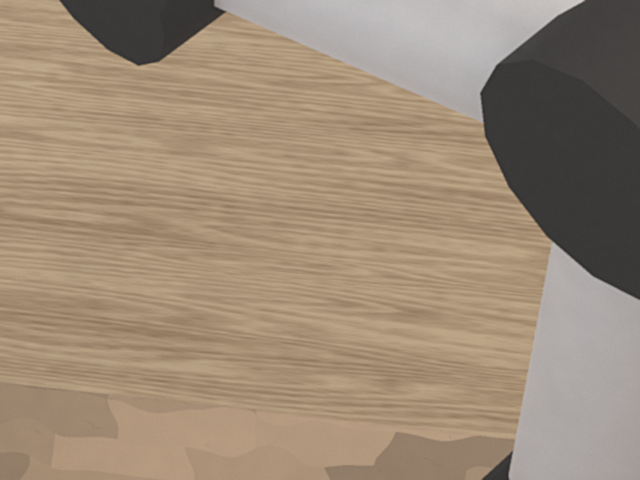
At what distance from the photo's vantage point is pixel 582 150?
59.6 cm

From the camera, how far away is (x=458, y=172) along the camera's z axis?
1971 mm

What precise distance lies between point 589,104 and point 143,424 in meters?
0.562

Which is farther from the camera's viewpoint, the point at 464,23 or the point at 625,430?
the point at 625,430

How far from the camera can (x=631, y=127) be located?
22.34 inches

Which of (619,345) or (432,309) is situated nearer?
(619,345)

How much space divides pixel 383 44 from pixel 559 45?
0.273 ft

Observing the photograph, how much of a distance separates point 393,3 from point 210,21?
10.2 centimetres

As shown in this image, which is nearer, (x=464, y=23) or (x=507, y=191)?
(x=464, y=23)

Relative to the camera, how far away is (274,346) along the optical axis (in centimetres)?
187.2

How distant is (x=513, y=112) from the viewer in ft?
2.015

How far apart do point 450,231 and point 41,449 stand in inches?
35.55

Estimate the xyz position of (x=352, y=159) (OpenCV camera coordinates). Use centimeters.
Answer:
(3.2, -7.9, 197.8)

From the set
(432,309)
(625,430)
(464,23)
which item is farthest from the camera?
(432,309)

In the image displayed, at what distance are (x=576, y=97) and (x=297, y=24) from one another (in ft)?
0.428

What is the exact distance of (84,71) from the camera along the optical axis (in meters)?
2.028

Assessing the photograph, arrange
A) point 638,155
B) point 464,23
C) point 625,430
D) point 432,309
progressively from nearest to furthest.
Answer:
point 638,155
point 464,23
point 625,430
point 432,309

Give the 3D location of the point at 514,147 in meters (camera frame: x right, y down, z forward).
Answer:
(0.061, -0.029, 0.627)

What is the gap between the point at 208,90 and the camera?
201.8cm

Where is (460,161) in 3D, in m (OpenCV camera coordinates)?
(0.138, -0.077, 1.978)

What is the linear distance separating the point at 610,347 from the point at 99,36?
0.220 meters

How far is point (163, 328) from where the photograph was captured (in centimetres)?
188.1

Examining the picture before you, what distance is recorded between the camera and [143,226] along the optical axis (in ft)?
6.353
